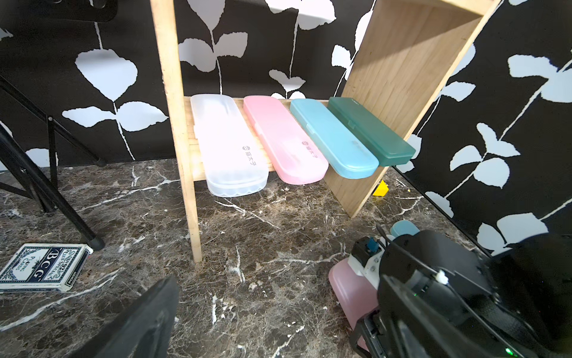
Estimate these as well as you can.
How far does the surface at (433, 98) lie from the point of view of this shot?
33.1 cm.
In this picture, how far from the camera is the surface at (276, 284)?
37.6 cm.
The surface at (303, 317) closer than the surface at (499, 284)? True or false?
False.
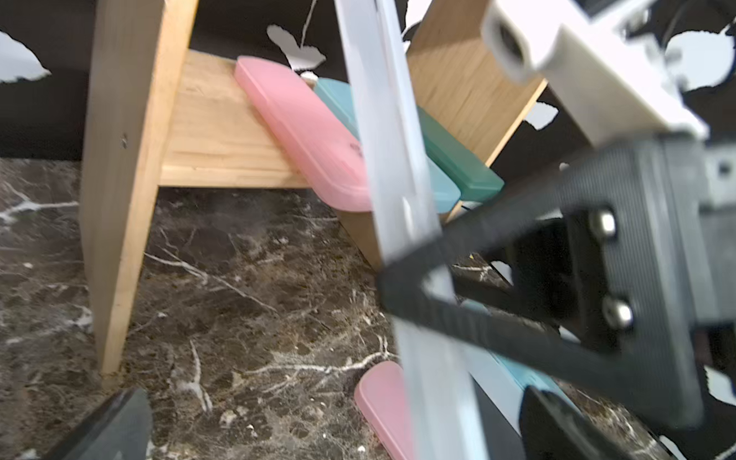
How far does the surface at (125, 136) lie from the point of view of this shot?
22.7 cm.
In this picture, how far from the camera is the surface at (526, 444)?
10.4 cm.
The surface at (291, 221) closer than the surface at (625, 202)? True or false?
False.
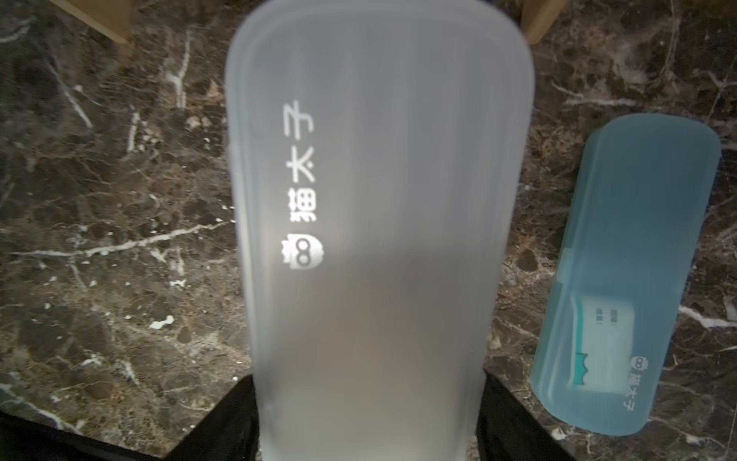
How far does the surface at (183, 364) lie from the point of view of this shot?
26.6 cm.
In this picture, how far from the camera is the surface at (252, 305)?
7.9 cm.
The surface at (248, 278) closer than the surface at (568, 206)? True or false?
True.
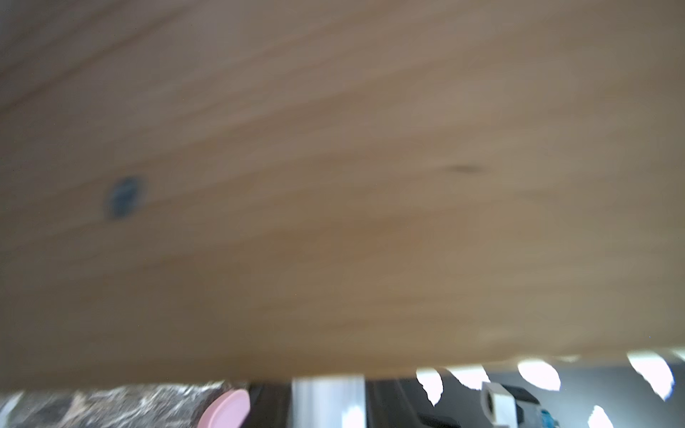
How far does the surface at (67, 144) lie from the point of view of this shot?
6.8 cm.
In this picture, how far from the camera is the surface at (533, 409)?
23.7 cm.
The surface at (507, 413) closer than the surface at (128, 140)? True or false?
False.
